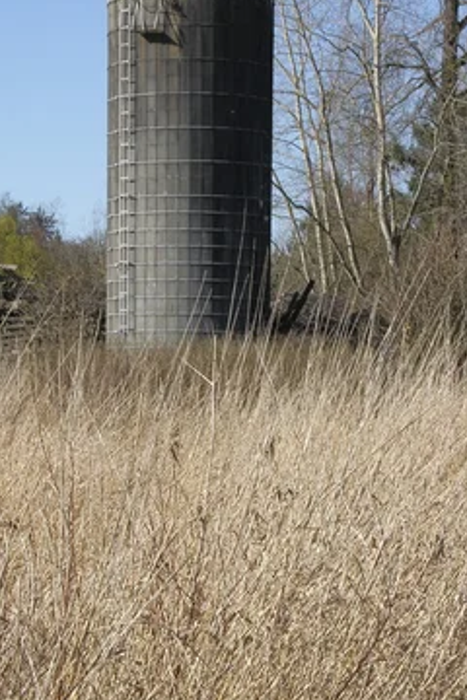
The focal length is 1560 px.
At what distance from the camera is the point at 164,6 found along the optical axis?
1575cm

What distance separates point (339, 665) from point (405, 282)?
11.3 metres

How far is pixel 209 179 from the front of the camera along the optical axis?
51.3ft

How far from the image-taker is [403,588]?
414 cm

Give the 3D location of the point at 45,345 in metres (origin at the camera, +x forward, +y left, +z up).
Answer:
(12.98, 1.57, 0.04)

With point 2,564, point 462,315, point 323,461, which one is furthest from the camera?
point 462,315

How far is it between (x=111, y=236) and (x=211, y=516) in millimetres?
12239

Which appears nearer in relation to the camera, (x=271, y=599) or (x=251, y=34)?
(x=271, y=599)

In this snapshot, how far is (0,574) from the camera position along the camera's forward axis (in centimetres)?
339

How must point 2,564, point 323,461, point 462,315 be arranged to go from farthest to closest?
point 462,315, point 323,461, point 2,564

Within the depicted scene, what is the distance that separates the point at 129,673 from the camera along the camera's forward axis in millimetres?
3334

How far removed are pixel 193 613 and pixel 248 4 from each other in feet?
42.3

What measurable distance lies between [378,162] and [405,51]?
1.77 meters

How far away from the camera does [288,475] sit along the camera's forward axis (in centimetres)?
520

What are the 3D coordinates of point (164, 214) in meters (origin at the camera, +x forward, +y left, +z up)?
(15.83, 0.70, 1.37)

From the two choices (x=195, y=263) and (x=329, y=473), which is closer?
(x=329, y=473)

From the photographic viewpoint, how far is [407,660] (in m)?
3.78

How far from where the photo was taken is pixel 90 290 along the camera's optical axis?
17793 millimetres

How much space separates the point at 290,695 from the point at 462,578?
32.5 inches

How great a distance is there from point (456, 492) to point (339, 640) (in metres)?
1.56

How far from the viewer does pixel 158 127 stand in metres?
15.7

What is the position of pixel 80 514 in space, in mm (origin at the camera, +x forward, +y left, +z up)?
(4486, 440, -474)

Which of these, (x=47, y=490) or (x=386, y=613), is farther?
(x=47, y=490)
